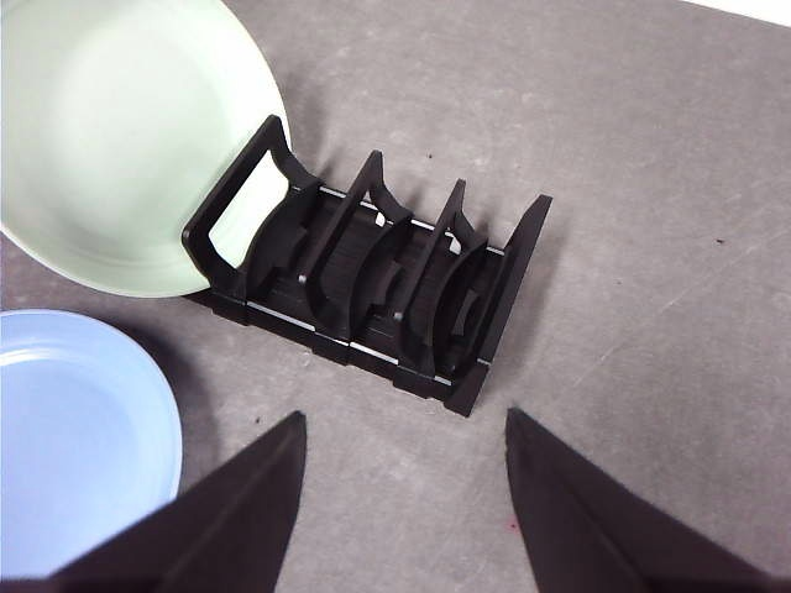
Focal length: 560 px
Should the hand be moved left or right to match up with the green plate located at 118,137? From what I can see, left.
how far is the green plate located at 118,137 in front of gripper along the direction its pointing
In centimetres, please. Something like 23.7 cm.
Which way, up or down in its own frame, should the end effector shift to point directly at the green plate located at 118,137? The gripper should go up.
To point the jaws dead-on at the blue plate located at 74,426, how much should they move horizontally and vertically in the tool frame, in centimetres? Move the gripper 18.7 cm left and 11.1 cm down.
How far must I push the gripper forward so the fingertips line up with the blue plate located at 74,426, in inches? 6.4 in ahead.
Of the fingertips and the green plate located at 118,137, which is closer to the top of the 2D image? The green plate located at 118,137 is nearer the top of the 2D image than the fingertips.
